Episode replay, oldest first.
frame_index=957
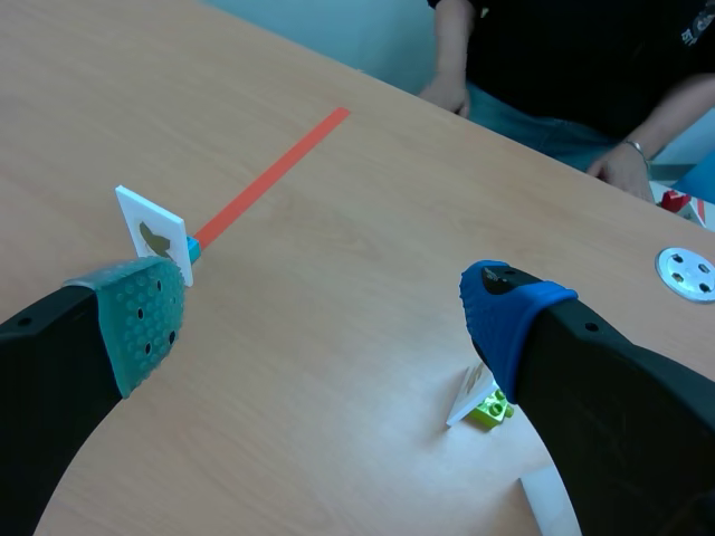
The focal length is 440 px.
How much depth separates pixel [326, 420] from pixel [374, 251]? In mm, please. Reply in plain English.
105 millimeters farther.

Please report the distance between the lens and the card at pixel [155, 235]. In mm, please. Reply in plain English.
362 millimeters from the camera.

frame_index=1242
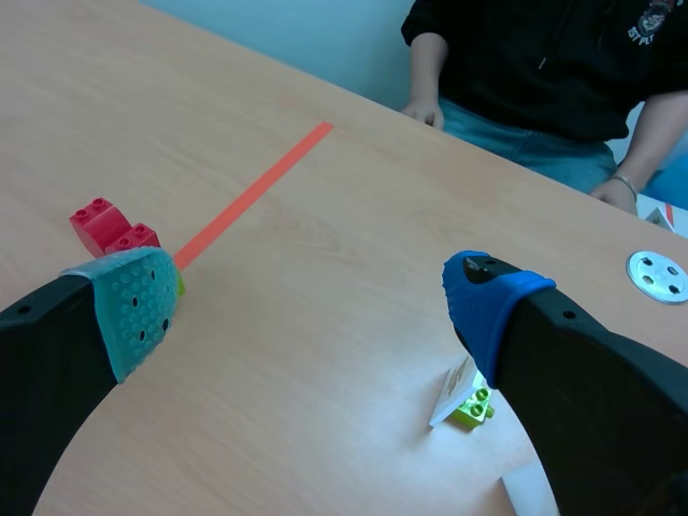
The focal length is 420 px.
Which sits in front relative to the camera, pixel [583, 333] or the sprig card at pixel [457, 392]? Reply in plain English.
The nearer one is pixel [583, 333].

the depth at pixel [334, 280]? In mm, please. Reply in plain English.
Estimated at 447 millimeters.

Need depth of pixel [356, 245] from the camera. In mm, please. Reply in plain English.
Estimated at 479 millimeters.

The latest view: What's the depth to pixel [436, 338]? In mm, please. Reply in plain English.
420 millimeters from the camera.

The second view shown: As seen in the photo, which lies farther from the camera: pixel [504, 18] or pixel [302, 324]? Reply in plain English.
The more distant is pixel [504, 18].

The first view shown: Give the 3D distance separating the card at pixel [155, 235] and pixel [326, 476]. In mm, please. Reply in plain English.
I'd say 239 millimeters.

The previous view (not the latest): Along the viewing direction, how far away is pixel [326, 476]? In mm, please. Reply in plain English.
The depth is 335 millimeters.

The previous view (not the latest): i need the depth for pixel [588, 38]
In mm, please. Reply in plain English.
730 millimeters.

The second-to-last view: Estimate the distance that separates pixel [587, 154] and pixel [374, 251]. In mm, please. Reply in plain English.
It comes to 622 millimeters.

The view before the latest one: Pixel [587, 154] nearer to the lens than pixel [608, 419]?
No

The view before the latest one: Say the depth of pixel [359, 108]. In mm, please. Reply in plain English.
It's 603 millimeters away.

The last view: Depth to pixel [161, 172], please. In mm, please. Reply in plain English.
510 millimeters from the camera.

